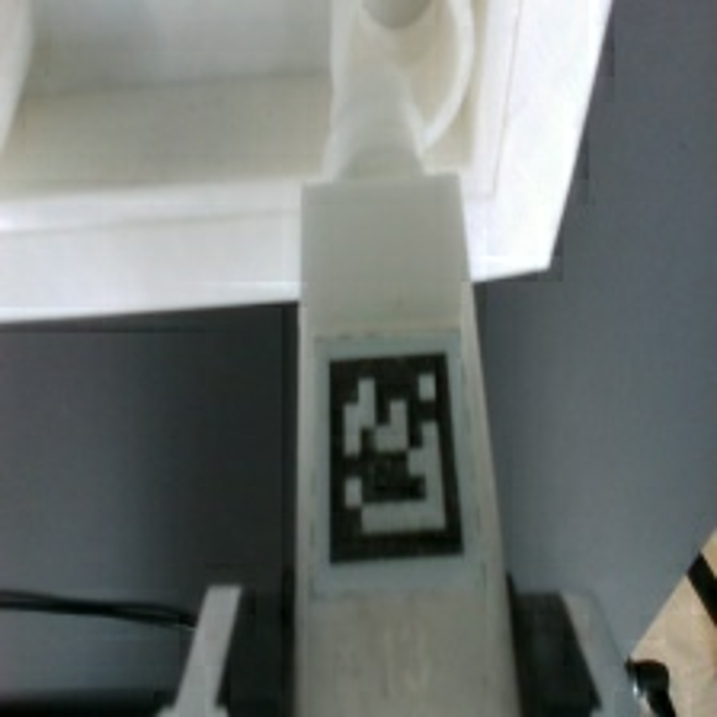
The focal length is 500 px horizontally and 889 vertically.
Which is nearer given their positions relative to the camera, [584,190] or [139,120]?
[139,120]

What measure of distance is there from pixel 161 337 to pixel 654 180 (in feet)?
0.623

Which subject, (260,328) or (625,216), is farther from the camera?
(260,328)

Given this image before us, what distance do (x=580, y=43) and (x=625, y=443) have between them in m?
0.175

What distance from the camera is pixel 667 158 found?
173 mm

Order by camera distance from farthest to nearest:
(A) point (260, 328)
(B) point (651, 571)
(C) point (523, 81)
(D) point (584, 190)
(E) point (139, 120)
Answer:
1. (B) point (651, 571)
2. (A) point (260, 328)
3. (D) point (584, 190)
4. (E) point (139, 120)
5. (C) point (523, 81)

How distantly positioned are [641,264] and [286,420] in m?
0.155

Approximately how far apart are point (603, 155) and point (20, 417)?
0.821 feet

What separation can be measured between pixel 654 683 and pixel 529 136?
0.548 meters

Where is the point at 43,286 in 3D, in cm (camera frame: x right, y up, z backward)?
(-9.2, 1.1, -14.6)

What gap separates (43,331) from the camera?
0.671 feet

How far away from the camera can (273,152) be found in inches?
5.46

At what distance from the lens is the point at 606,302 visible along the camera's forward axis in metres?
0.206

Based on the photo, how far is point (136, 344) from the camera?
21.0cm

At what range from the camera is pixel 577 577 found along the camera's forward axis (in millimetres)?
331

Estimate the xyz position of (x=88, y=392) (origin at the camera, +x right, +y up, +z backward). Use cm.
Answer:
(-12.1, -1.0, -22.4)

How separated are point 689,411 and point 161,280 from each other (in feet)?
0.785

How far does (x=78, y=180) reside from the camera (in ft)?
0.446

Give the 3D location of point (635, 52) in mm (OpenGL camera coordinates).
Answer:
(82, 51, -154)

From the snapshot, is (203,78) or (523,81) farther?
(203,78)

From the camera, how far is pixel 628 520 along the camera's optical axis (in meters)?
0.296

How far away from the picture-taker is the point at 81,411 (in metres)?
0.230

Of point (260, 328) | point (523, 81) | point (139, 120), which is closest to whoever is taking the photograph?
point (523, 81)
